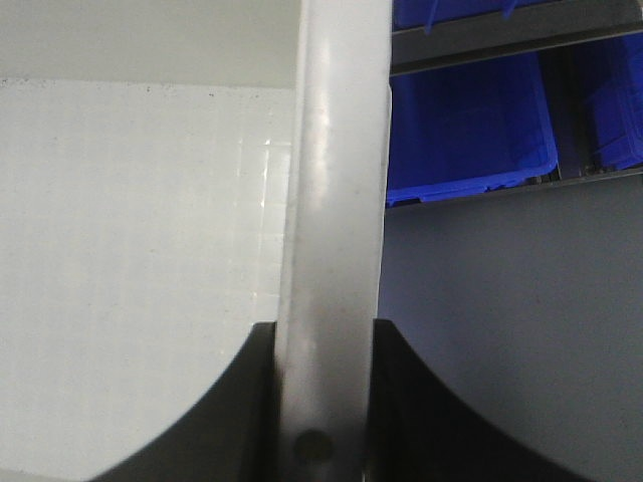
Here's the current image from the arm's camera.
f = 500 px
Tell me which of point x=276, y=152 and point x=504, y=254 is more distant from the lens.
Comparing point x=276, y=152 with point x=504, y=254, the object at greater depth is point x=504, y=254.
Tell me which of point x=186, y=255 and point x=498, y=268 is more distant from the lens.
Comparing point x=186, y=255 with point x=498, y=268, the object at greater depth is point x=498, y=268.
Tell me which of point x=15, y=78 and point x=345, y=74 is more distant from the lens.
Comparing point x=15, y=78 with point x=345, y=74, the object at greater depth is point x=15, y=78.
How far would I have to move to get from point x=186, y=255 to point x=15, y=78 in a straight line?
From point x=186, y=255 to point x=15, y=78 it is 0.168 metres.
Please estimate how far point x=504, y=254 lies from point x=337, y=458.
The actual distance between point x=504, y=254 and point x=337, y=458 is close to 1.112 metres.
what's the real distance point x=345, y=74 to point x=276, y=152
The vector from point x=345, y=74 to point x=276, y=152 has a length of 0.225 metres.
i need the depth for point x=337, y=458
Relative to the camera, point x=337, y=458 sits at a depth of 0.088 metres.
